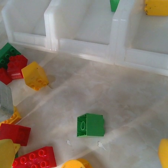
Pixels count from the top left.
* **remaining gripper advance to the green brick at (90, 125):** 3.8 inches
